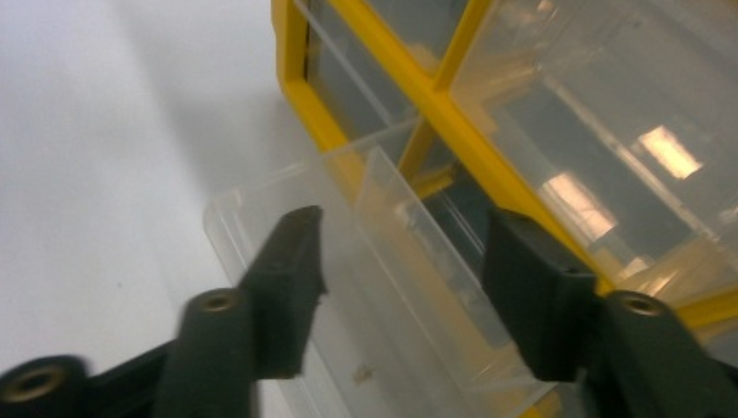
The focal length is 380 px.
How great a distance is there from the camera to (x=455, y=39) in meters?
0.146

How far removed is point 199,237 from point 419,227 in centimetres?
14.5

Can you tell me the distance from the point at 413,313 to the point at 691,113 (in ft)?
0.570

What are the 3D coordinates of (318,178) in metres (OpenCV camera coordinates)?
(-0.022, -0.013, 0.168)

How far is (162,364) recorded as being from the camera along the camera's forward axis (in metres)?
0.064

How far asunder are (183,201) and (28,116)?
122mm

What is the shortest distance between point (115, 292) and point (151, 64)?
185 mm

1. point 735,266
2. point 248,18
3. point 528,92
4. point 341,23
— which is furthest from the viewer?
point 248,18

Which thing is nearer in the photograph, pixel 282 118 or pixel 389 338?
pixel 389 338

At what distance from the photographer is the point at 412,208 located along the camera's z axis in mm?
169

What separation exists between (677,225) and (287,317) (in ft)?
0.371

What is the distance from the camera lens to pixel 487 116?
6.01 inches

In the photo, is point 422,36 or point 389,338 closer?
point 422,36

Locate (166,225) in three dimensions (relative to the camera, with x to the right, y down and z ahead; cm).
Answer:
(-12.6, 1.0, 23.7)

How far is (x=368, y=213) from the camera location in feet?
0.701

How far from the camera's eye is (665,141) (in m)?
0.107

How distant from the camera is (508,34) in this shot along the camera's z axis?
13.4 cm

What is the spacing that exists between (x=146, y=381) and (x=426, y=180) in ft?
0.696

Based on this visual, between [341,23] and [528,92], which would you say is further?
[341,23]

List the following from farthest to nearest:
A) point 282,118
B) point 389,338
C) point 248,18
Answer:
point 248,18 → point 282,118 → point 389,338

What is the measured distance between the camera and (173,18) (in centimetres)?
32.7

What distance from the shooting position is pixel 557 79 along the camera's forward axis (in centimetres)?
12.6

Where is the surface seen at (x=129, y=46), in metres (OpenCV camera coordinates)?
(-0.191, -0.130, 0.302)
